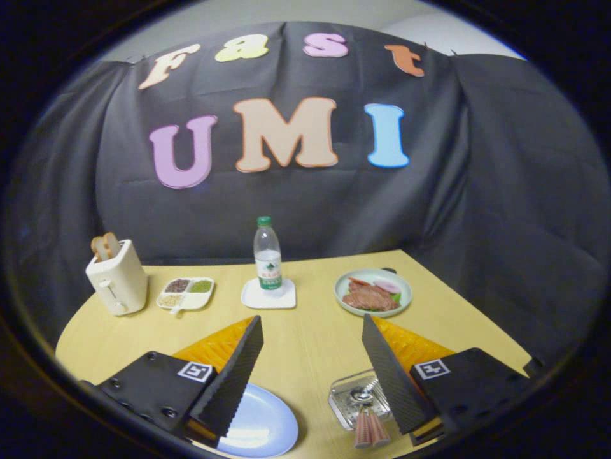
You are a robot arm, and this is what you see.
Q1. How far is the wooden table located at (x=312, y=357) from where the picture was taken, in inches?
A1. 12.2 in

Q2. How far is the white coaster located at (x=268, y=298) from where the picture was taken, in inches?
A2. 19.8 in

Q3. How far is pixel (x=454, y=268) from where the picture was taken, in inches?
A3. 32.0 in

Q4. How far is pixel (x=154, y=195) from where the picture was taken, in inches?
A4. 26.8 in

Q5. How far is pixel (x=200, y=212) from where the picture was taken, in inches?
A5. 28.8 in

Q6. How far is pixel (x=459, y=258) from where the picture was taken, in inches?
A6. 31.2 in

